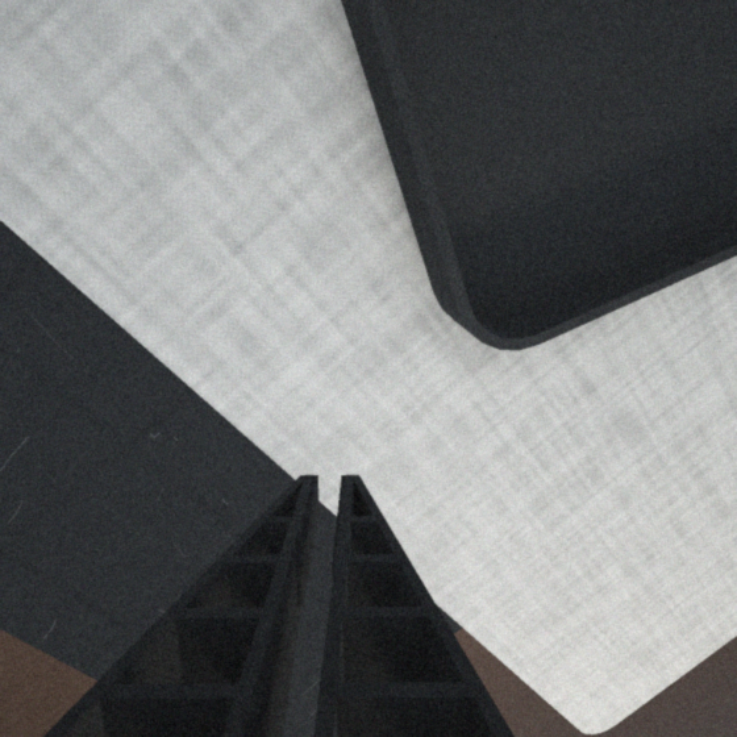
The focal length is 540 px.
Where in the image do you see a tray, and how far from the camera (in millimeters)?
(556, 150), 176 millimeters

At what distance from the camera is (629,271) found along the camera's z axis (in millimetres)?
193

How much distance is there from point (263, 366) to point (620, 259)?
134mm

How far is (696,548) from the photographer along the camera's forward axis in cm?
27.8

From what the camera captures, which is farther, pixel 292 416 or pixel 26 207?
pixel 292 416

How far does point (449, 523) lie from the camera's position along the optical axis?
9.10 inches

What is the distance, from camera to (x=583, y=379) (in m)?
0.22

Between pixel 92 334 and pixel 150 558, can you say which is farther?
pixel 150 558

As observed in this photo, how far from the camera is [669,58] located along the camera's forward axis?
17.3 centimetres

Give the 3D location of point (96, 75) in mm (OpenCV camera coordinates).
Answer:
(-71, -77, 142)

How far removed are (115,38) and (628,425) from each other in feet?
0.75

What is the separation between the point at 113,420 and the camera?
0.587 ft

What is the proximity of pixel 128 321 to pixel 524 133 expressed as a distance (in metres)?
0.14

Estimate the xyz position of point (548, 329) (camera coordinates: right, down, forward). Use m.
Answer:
(0.059, -0.013, 0.178)

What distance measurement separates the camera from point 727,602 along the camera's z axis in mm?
303

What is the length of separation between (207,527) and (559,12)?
0.21m

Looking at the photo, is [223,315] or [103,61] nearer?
[103,61]

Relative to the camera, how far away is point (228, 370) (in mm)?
181
